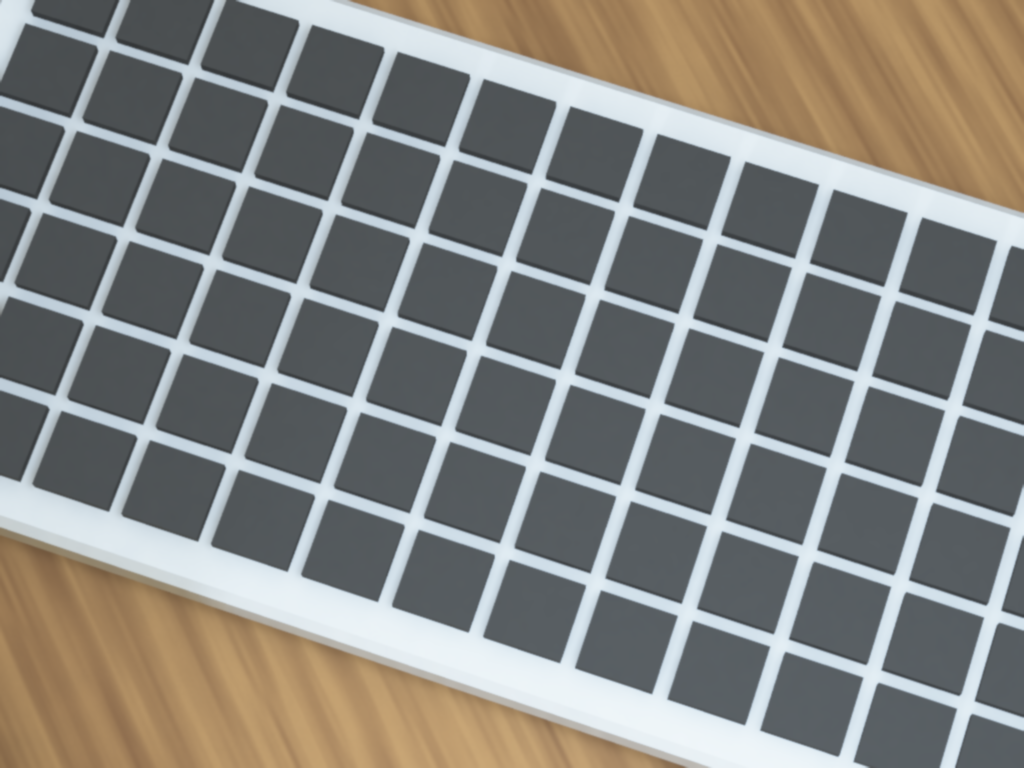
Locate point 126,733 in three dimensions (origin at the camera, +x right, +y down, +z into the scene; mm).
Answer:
(-77, 70, 532)

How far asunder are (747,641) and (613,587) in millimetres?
29

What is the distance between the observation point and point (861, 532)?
526 mm

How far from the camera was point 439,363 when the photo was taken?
535 mm

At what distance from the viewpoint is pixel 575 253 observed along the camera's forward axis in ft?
1.778

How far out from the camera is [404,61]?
21.80 inches

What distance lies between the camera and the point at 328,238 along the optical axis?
0.543 m

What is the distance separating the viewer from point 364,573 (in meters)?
0.524

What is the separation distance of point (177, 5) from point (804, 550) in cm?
17.3

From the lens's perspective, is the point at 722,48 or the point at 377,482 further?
the point at 722,48

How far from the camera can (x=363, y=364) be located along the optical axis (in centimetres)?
53.7

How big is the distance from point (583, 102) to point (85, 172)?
0.104 m

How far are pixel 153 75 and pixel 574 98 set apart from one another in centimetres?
8.8

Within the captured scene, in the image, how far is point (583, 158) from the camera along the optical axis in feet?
1.797

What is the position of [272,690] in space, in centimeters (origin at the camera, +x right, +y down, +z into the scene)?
(-4.8, 6.2, 53.4)
